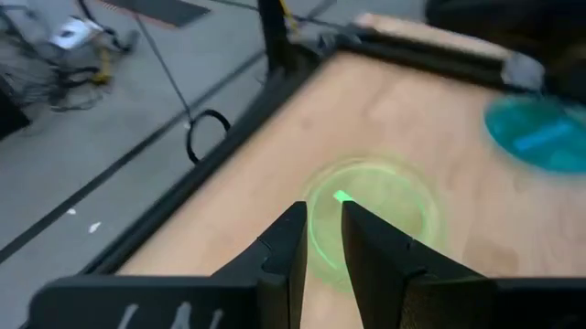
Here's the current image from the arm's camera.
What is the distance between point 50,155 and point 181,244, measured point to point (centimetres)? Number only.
190.7
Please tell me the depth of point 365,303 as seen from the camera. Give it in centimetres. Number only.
7.9
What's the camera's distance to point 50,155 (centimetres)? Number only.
171.2
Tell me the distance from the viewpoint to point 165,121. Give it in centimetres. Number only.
185.5
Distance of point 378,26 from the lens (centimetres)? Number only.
62.7
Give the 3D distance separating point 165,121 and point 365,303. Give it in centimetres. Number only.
199.1
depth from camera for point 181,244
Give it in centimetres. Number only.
32.8
